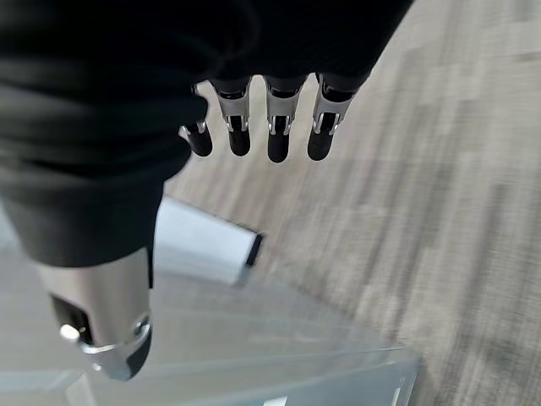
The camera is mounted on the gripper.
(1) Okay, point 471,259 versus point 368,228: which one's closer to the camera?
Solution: point 471,259
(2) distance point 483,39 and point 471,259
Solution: 23.5 in
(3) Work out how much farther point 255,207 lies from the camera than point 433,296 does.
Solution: 15.7 in
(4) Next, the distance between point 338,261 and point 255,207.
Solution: 14.7 in
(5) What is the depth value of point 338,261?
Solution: 28.7 in
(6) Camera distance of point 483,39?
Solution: 27.5 in
